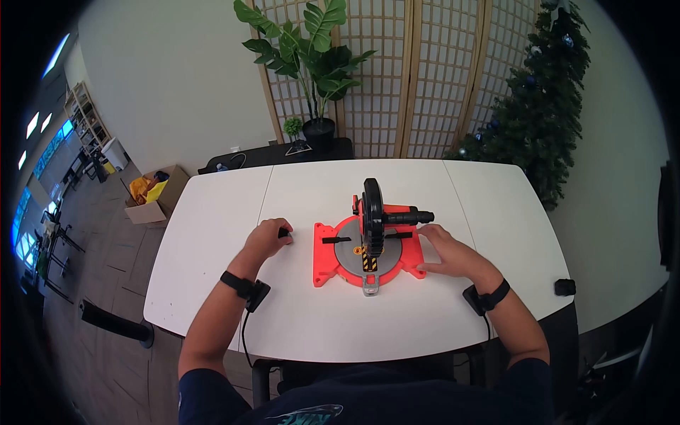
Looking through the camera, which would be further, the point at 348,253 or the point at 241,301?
the point at 348,253

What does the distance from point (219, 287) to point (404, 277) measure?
0.393 meters

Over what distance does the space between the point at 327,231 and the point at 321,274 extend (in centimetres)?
10.5

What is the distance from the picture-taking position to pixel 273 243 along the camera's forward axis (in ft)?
1.412

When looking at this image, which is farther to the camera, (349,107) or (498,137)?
(349,107)

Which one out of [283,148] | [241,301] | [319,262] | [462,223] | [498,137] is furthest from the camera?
[283,148]

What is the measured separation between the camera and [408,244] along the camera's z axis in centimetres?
48.2

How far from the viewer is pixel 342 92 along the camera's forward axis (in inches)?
40.84

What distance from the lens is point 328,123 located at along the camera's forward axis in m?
1.098

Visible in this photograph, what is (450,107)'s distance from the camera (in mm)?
1110

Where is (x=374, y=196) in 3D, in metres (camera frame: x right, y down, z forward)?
(0.048, -0.032, 0.345)

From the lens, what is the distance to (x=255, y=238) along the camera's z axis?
0.401m

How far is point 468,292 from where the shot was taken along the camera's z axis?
377mm

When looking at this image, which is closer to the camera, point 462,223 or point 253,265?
point 253,265

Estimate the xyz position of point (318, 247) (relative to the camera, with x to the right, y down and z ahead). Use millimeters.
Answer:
(-60, 73, 495)

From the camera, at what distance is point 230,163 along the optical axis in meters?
1.199

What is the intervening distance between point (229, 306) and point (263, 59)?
898mm

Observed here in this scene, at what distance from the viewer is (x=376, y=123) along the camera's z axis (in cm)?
121.8

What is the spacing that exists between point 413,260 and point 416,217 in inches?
7.32

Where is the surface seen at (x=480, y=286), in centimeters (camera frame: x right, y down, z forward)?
(25.1, 13.0, 32.8)

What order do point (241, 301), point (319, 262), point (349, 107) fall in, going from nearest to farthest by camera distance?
point (241, 301) → point (319, 262) → point (349, 107)

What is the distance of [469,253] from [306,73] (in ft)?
3.684

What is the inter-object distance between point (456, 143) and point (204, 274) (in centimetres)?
155.1
